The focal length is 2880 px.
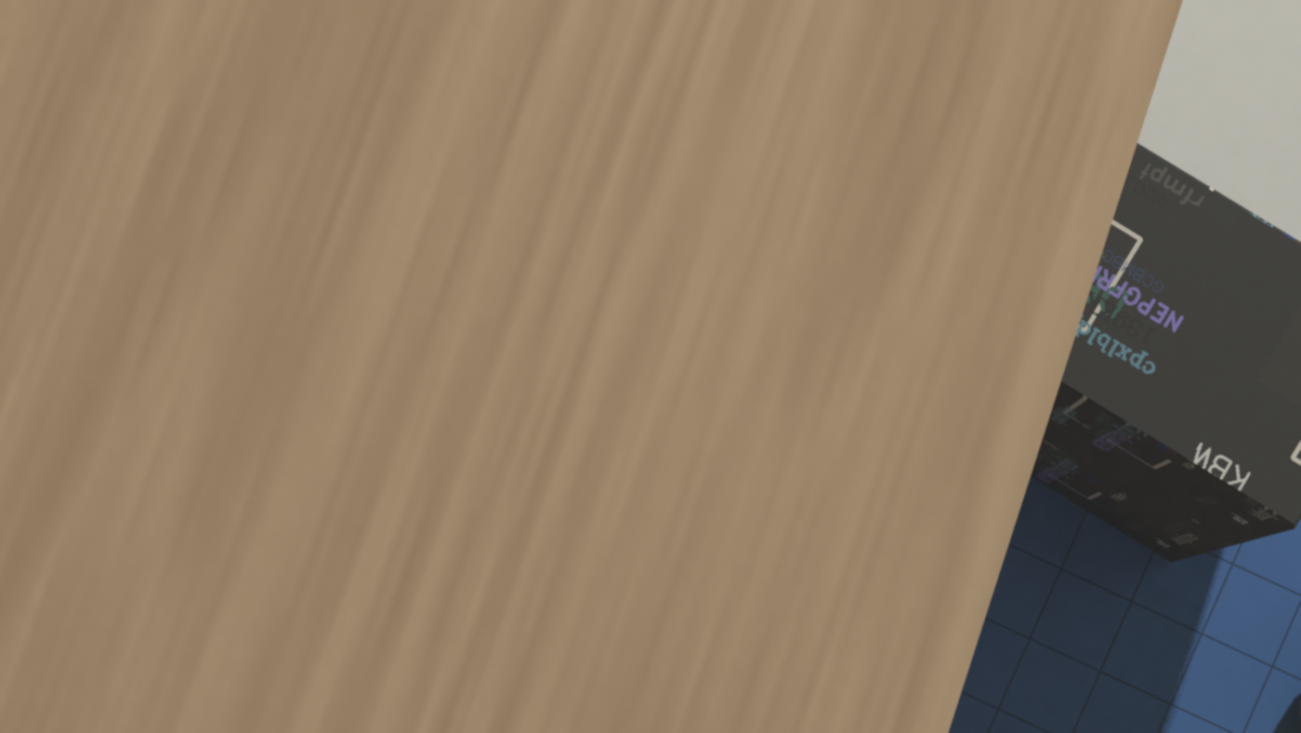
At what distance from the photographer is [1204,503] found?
0.72 meters

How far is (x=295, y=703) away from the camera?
0.33m

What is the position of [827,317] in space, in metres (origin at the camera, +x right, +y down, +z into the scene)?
(0.020, -0.006, 0.331)

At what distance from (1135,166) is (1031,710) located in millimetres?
209

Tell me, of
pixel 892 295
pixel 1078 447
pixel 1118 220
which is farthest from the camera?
pixel 1078 447

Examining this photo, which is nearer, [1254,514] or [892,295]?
[892,295]

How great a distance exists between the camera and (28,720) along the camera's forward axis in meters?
0.33

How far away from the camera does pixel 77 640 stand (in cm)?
32.6

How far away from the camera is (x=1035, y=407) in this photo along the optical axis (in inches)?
12.96

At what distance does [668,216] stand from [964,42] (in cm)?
4.0

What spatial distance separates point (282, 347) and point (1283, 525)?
1.334 ft

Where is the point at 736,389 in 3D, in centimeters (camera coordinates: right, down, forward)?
(1.0, 0.3, 33.0)

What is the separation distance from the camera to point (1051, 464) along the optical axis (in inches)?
31.67

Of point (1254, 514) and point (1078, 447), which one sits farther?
point (1078, 447)

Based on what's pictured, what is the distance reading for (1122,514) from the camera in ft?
2.67

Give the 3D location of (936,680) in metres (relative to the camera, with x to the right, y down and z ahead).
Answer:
(0.032, 0.035, 0.326)

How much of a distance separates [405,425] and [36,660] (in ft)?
0.16

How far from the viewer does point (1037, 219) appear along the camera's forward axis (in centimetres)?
33.2

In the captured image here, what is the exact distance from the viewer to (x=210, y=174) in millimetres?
332

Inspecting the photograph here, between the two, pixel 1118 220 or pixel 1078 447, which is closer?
pixel 1118 220

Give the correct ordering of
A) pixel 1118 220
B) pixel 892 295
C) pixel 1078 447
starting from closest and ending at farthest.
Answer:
pixel 892 295 → pixel 1118 220 → pixel 1078 447

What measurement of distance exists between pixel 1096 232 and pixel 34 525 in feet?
0.41

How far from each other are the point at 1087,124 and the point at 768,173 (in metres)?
0.04
